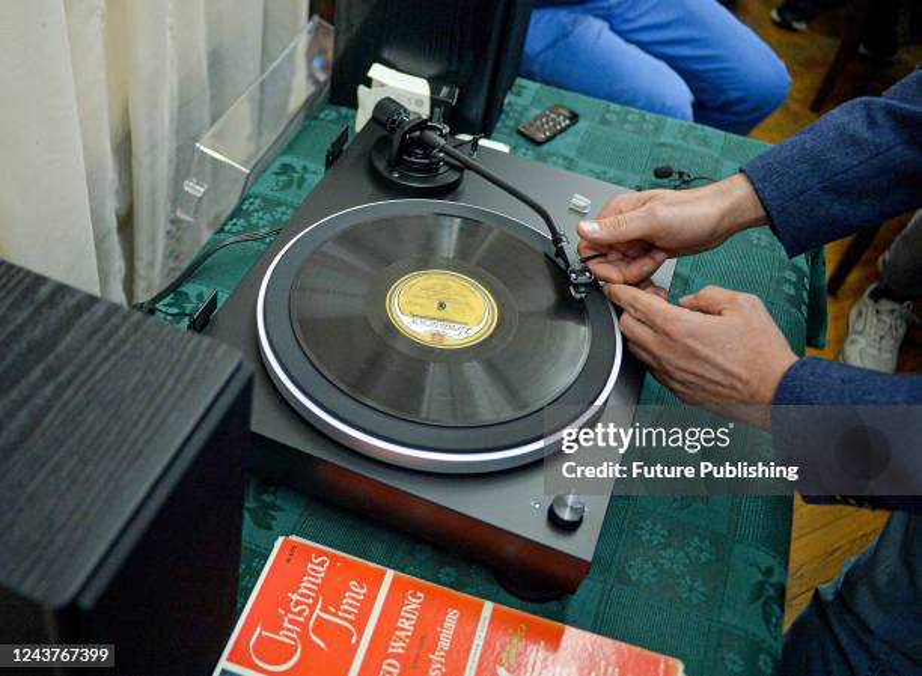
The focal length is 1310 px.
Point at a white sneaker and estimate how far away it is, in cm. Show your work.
Position in the image: (876, 331)
Edges: (860, 366), (891, 300)
Size in the image = √((891 - 860)² + (366 - 300)²) = 73 px
True size ≈ 11.8 cm
Depth = focal length · true size / size in the image = 1310 · 11.8 / 73 = 211.8 cm
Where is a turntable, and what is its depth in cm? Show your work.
Position in the image: (437, 348)
Edges: (360, 136), (523, 592)
Size in the image = √((523 - 360)² + (592 - 136)²) = 484 px
True size ≈ 37.7 cm
Depth = focal length · true size / size in the image = 1310 · 37.7 / 484 = 102.0 cm
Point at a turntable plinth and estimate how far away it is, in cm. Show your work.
Position in the image: (410, 491)
Edges: (342, 157), (523, 586)
Size in the image = √((523 - 342)² + (586 - 157)²) = 466 px
True size ≈ 34.1 cm
Depth = focal length · true size / size in the image = 1310 · 34.1 / 466 = 95.9 cm
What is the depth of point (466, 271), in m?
1.089
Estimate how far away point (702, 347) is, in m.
1.066
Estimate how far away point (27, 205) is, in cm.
111.6
